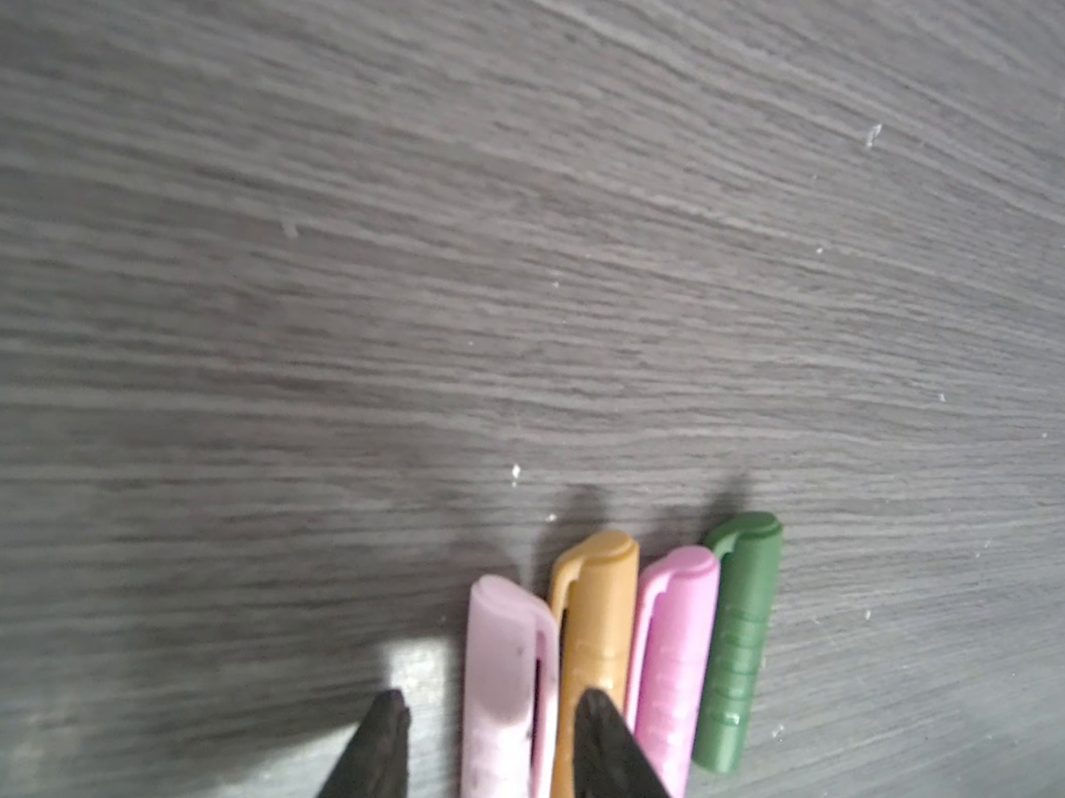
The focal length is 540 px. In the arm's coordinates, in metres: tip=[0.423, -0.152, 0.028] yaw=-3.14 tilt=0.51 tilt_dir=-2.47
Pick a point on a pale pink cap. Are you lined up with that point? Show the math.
Pale pink cap: at (498, 733)
Where the gripper would land: (470, 708)
Error right in the picture ≈ 0.004 m
Error up in the picture ≈ -0.005 m
Picture right, in the arm's axes = (cos(yaw), sin(yaw)) = (cos(-3.14), sin(-3.14)) = (-1.000, -0.002)
Picture up, in the arm's axes = (-sin(yaw), cos(yaw)) = (0.002, -1.000)
Move = error right × picture right + error up × picture up = 0.004 × (-1.000, -0.002) + (-0.005) × (0.002, -1.000) = (-0.004, 0.005) m
Target = tip + move = (0.423, -0.152) + (-0.004, 0.005) = (0.419, -0.147) m
Length of the move = √((-0.004)² + 0.005²) = 0.006 m
Lined up (within 0.02 m)? 0.006 < 0.02, so yes
